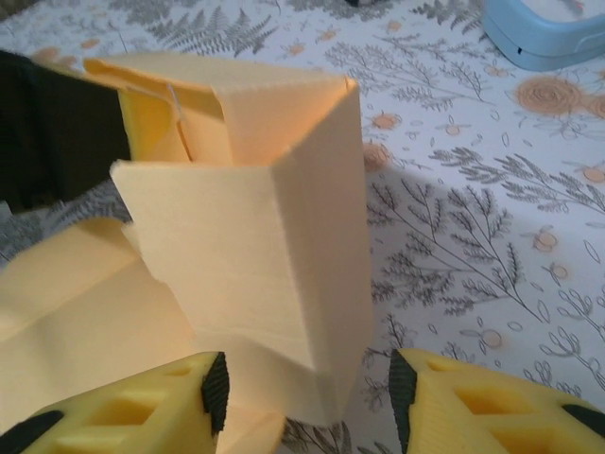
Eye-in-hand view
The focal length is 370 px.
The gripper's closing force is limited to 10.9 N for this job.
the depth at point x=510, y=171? about 9.3 in
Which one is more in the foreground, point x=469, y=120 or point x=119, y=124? point x=119, y=124
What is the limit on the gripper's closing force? The closing force is limited to 10.9 N.
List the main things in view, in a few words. Folded paper container, dark object, light blue object, patterned cloth, yellow gripper fingers
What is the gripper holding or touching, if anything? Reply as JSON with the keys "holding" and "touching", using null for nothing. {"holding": null, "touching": null}
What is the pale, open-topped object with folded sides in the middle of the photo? It looks like a folded paper or card box, or a bag, with an open top.
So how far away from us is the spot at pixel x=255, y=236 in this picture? about 3.1 in
